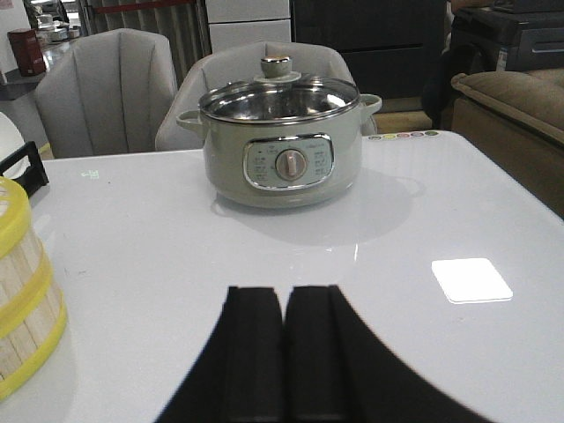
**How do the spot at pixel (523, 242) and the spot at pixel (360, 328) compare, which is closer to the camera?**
spot at pixel (360, 328)

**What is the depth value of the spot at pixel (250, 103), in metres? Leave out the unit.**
0.630

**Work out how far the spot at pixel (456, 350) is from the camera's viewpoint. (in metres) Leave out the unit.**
0.387

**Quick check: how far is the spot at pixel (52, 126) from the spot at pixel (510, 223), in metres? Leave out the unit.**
1.415

